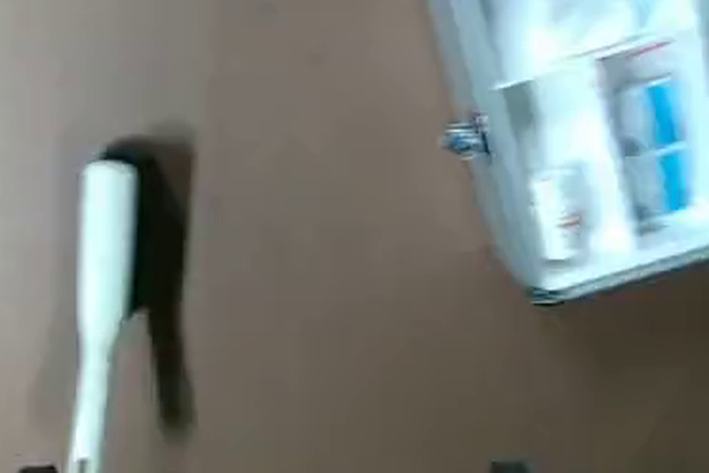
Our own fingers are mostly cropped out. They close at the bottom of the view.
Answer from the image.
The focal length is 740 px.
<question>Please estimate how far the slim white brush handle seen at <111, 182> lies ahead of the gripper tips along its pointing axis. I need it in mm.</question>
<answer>400 mm</answer>
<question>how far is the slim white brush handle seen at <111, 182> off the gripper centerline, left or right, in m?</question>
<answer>left: 0.150 m</answer>
